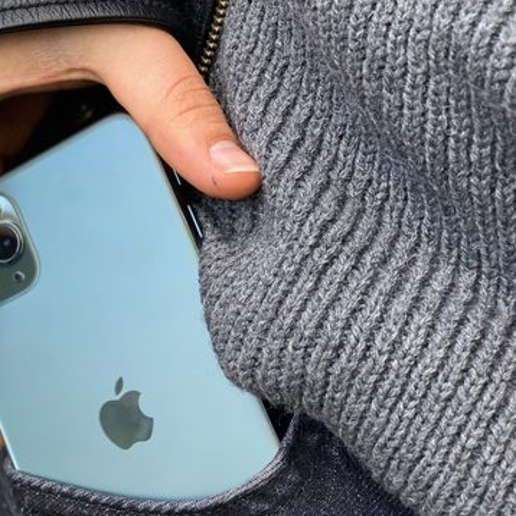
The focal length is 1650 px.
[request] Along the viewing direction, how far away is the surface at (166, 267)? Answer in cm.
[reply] 46.5
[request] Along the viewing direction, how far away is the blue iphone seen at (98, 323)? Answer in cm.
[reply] 47.7
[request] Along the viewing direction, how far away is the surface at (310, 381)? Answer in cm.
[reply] 42.1
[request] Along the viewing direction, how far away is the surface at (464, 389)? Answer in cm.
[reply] 40.6
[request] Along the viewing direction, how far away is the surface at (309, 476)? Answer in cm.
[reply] 43.7
